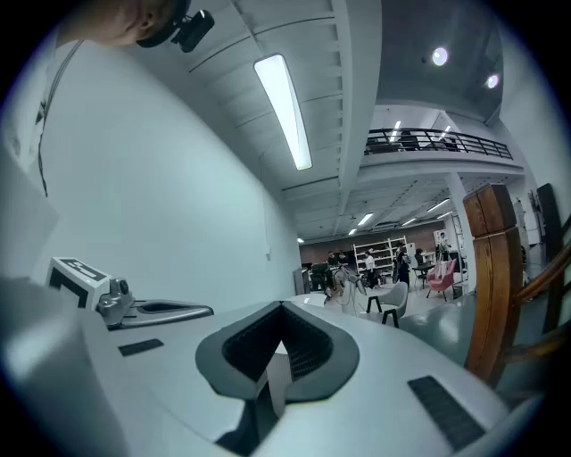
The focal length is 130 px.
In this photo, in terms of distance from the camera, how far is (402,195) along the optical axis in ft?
10.328

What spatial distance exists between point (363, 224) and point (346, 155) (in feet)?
12.212

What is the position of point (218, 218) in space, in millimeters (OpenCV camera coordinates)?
(-424, -110, 827)

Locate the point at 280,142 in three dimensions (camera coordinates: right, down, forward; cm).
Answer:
(-3.2, -114.3, 147.1)

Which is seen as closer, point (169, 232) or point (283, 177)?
point (169, 232)

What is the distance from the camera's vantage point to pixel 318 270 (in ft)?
14.404

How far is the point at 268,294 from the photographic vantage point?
1289mm

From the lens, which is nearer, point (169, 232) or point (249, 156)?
point (169, 232)

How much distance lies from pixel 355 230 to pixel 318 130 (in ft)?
13.933

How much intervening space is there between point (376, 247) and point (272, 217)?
4735mm

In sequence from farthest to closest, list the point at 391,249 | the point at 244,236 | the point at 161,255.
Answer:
the point at 391,249 → the point at 244,236 → the point at 161,255

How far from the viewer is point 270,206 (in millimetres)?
1826

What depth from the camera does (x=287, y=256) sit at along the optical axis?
222.1cm

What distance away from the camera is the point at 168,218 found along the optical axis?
497 mm

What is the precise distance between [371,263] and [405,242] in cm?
154.9

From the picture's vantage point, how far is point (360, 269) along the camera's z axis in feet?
15.176

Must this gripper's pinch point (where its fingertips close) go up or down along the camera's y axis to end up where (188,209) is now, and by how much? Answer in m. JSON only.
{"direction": "up", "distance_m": 0.188}

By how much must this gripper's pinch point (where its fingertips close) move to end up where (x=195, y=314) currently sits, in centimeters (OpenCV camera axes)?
(-9.0, 3.6, 1.6)

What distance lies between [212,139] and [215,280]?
100.6 cm

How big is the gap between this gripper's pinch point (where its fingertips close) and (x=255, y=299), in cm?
109.4

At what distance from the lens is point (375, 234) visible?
15.583ft

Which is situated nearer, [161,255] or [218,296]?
[161,255]

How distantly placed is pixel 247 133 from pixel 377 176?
2.194m

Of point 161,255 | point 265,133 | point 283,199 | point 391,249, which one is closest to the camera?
point 161,255

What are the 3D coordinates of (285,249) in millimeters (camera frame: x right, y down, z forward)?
(45, 233, 2159)

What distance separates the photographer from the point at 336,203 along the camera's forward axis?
11.306 feet

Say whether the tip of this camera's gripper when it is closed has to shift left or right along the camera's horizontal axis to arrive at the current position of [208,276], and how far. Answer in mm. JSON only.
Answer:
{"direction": "left", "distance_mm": 404}
